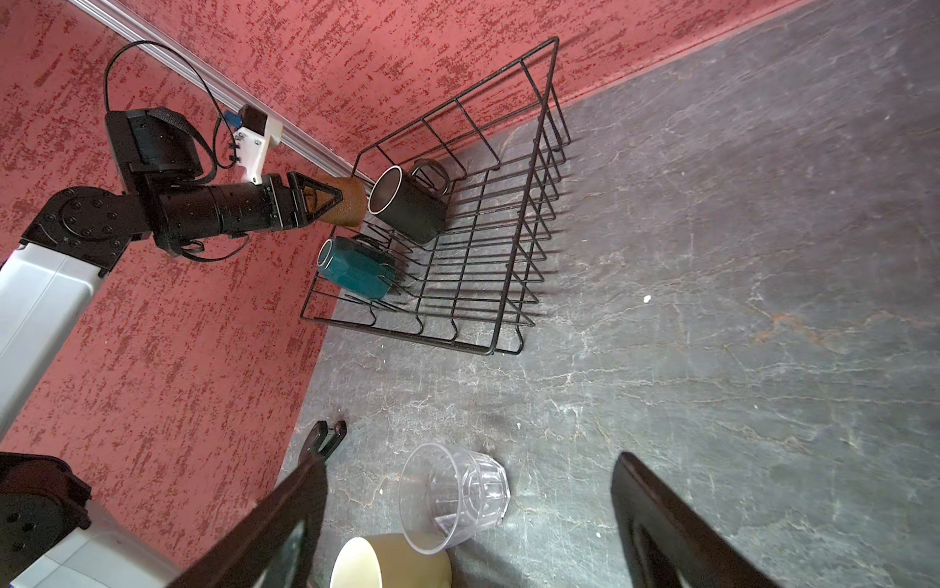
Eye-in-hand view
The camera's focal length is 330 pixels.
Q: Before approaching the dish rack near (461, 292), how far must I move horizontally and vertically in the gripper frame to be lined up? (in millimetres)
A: left 7 and down 141
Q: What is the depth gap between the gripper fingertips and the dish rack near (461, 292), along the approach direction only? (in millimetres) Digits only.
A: 381
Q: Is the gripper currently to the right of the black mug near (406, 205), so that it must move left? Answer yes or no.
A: yes
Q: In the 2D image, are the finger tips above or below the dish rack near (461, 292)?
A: below
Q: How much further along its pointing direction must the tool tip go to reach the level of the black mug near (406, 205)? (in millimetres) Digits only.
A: 433
